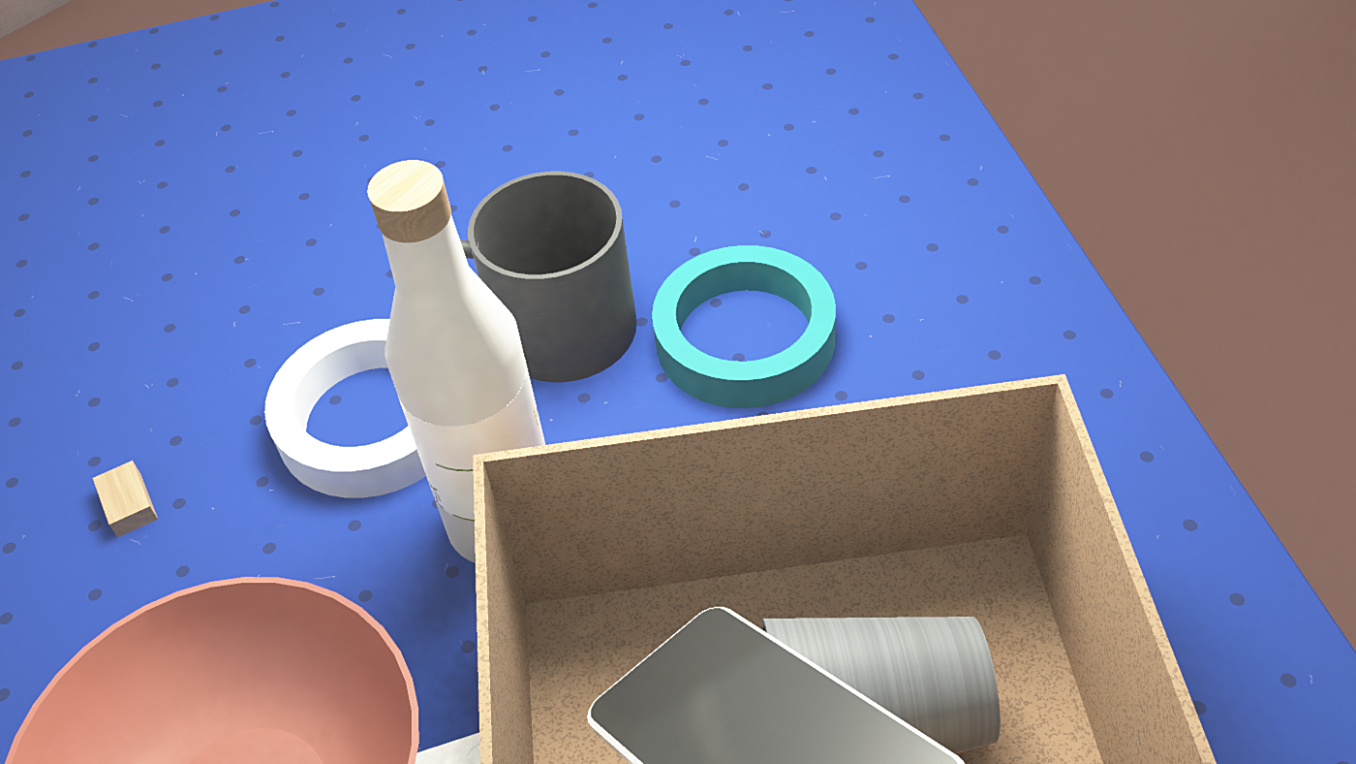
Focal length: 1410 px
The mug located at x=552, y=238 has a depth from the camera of 32.1 inches.
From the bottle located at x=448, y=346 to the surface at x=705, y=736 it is 7.6 inches.
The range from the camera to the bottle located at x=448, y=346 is 23.5 inches.
